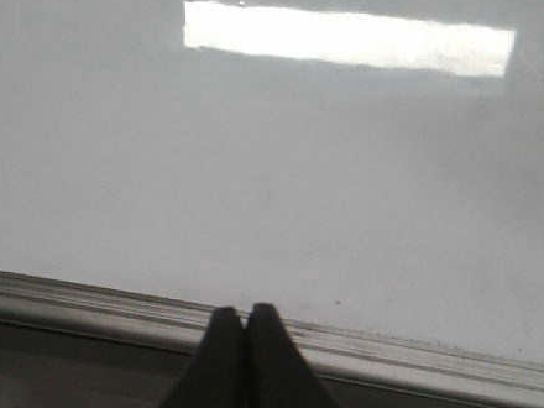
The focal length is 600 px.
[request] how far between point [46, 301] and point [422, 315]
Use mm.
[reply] 169 millimetres
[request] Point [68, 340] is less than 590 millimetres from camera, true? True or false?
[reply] True
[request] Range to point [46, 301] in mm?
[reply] 273 millimetres
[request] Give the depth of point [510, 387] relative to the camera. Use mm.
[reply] 266 millimetres
